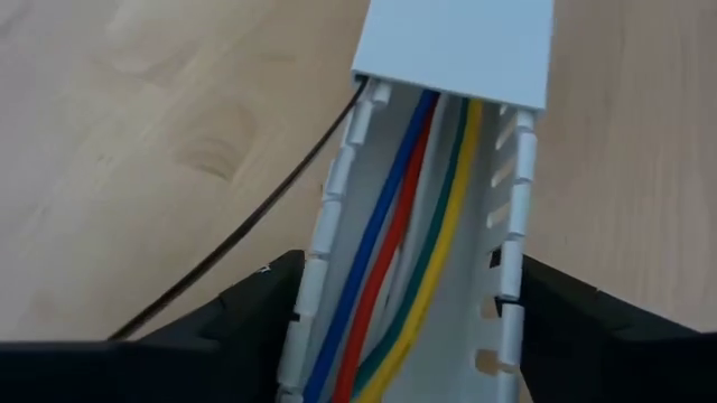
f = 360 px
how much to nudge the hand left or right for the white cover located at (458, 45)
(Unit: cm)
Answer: 1.7 centimetres to the right.
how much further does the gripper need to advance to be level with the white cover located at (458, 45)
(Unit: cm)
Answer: 1.2 centimetres.
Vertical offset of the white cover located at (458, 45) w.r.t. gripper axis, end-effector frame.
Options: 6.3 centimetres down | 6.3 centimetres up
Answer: 6.3 centimetres up
